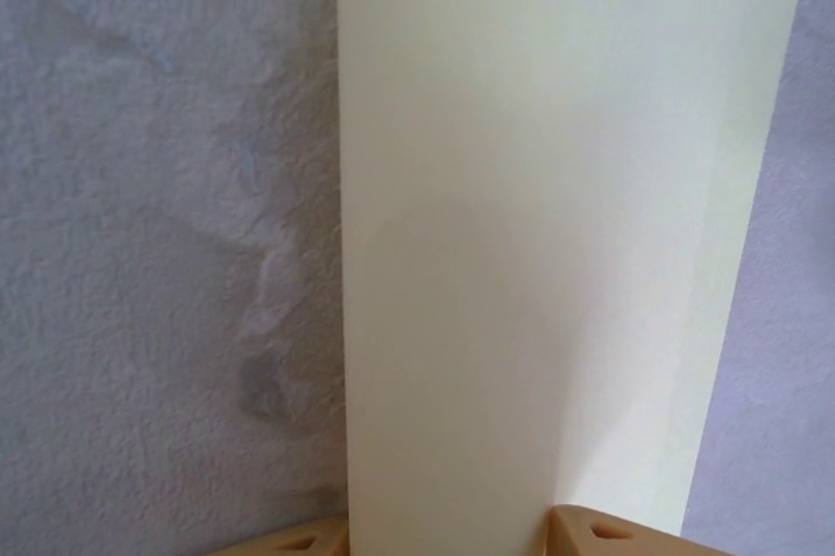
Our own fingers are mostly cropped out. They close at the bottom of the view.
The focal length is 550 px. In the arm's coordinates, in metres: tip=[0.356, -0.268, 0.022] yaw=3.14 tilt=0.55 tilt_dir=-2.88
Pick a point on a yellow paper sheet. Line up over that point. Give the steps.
Yellow paper sheet: at (552, 157)
Going straight down, the gripper lands at: (447, 531)
Error right in the picture ≈ 0.014 m
Error up in the picture ≈ 0.061 m
Picture right, in the arm's axes = (cos(yaw), sin(yaw)) = (cos(3.14), sin(3.14)) = (-1.000, 0.002)
Picture up, in the arm's axes = (-sin(yaw), cos(yaw)) = (-0.002, -1.000)
Move = error right * picture right + error up * picture up = 0.014 * (-1.000, 0.002) + 0.061 * (-0.002, -1.000) = (-0.014, -0.061) m
Target = tip + move = (0.356, -0.268) + (-0.014, -0.061) = (0.342, -0.329) m
Distance to move = sqrt((-0.014)^2 + (-0.061)^2) = 0.063 m
Already lined up (within 0.02 m)? 0.063 >= 0.02, so no
